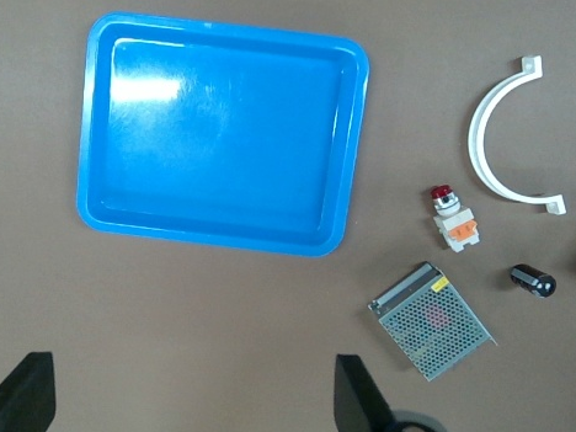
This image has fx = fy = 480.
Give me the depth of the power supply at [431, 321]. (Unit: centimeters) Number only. 60
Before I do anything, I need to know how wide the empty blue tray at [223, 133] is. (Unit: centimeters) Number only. 34
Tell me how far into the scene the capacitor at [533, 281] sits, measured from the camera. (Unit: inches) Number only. 23
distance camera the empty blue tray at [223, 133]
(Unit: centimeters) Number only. 60
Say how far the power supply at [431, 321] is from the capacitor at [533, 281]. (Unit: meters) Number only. 0.13
